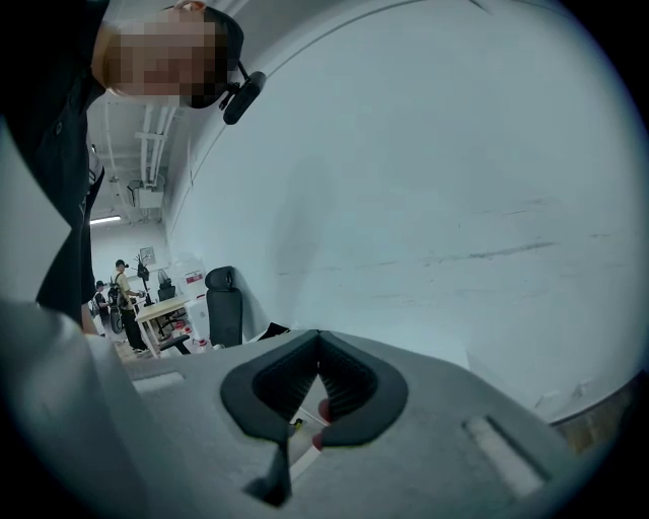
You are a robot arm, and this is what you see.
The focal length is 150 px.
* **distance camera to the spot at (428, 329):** 40.0 centimeters
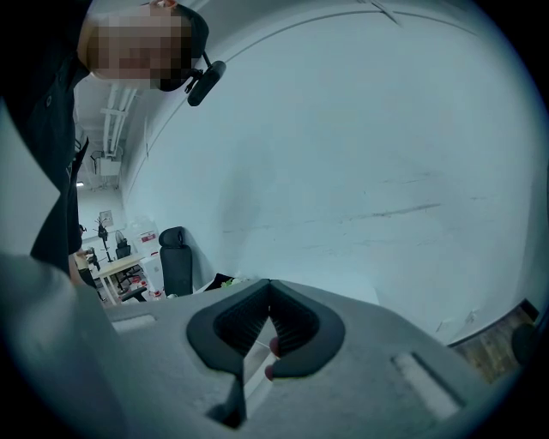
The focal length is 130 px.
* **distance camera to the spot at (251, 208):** 60.6 centimeters
